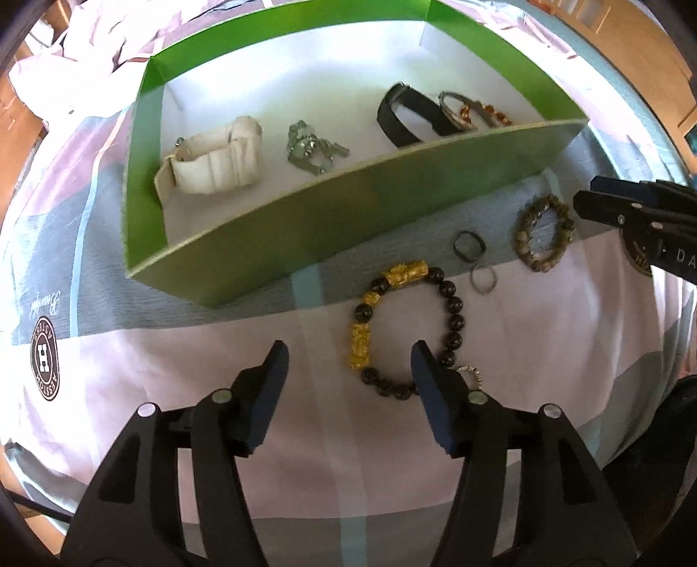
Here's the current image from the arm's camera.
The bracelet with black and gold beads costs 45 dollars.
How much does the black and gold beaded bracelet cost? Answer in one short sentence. It costs 45 dollars.
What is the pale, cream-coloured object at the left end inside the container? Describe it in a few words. A rolled, cream-coloured strap or band
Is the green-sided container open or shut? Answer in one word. Open
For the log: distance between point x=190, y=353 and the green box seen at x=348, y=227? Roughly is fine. 11 centimetres
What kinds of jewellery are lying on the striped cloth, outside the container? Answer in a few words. Beaded bracelets and rings
